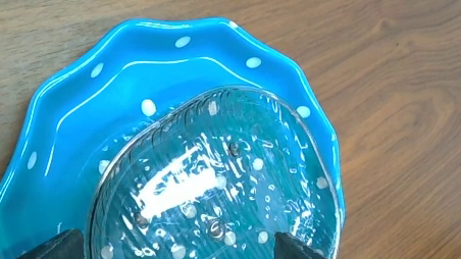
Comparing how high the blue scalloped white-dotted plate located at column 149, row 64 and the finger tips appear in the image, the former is higher.
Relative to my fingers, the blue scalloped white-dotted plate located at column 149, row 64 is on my left.
